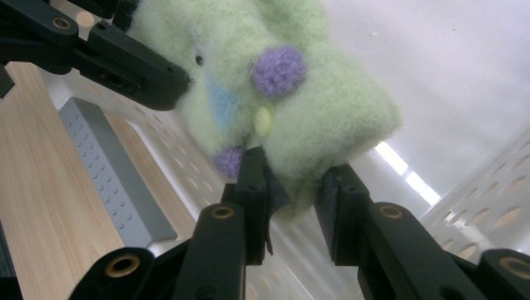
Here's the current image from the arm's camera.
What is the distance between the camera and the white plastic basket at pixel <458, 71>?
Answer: 15 centimeters
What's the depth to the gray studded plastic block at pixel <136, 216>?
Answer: 9 centimeters
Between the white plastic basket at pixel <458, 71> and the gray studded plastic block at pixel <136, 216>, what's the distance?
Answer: 18 centimeters
